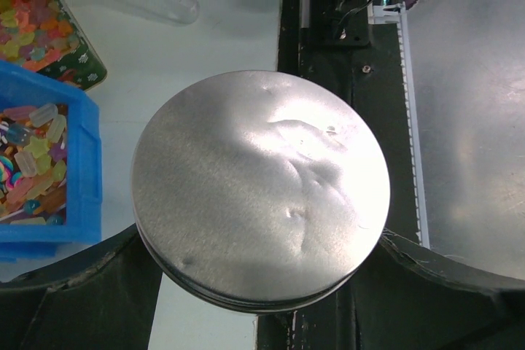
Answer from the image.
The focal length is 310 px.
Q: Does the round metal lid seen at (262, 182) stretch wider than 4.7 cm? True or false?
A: True.
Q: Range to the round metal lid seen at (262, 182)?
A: Roughly 9.4 cm.
